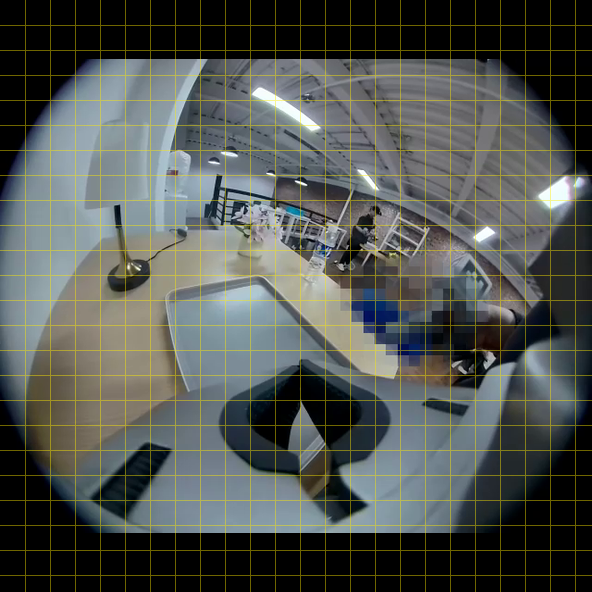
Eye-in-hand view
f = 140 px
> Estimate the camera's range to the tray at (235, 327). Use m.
0.267 m
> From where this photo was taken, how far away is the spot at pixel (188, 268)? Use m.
0.373 m
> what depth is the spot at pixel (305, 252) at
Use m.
3.526 m
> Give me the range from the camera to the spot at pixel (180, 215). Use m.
1.132 m
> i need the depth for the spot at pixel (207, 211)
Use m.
3.854 m
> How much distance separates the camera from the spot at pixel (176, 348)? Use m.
0.176 m
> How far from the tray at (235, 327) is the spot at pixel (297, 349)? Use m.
0.135 m
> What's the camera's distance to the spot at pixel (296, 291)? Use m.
0.472 m
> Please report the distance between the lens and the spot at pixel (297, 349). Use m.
0.276 m
